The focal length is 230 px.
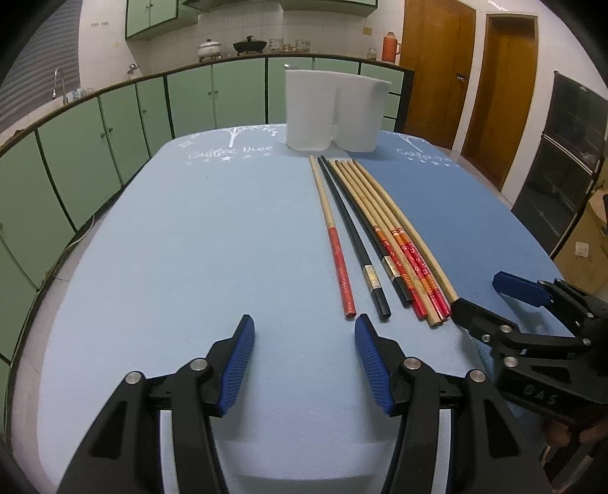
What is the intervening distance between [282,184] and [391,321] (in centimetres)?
17.9

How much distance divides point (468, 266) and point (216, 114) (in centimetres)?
216.7

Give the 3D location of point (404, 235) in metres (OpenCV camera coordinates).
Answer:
(0.085, -0.019, 0.185)

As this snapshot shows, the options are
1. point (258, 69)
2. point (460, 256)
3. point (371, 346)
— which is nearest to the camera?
point (371, 346)

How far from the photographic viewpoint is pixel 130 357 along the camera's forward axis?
105 millimetres

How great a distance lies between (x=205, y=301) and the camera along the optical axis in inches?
5.47

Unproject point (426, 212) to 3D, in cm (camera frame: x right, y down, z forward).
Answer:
(13.2, -5.0, 22.3)

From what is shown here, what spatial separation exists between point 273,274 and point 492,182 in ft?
8.452

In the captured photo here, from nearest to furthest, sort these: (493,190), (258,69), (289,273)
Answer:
1. (289,273)
2. (258,69)
3. (493,190)

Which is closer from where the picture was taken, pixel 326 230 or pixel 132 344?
pixel 132 344

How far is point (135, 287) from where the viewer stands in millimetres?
141

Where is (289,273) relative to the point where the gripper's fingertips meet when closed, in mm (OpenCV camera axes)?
(-9, -25, 28)

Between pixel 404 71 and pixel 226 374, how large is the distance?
2160mm

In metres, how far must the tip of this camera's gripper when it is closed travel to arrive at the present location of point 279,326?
0.014

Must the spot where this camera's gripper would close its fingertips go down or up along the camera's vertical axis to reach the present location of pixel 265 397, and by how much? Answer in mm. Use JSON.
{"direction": "down", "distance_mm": 35}

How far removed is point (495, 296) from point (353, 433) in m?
0.160

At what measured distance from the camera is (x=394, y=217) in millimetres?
204

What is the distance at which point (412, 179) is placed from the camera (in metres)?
0.275

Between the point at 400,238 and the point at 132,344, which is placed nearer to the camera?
the point at 132,344

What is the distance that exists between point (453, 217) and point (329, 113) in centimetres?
21.4

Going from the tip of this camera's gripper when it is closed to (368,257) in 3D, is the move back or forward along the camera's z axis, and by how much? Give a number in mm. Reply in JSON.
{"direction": "forward", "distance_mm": 36}

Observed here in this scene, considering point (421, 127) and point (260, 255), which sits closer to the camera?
point (260, 255)

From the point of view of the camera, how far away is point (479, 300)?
14.5 cm

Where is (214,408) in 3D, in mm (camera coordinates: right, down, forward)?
(-29, 48, 60)

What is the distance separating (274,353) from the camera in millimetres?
119

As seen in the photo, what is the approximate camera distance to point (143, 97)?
1.156 meters

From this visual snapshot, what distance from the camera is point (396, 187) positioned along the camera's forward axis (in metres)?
0.255
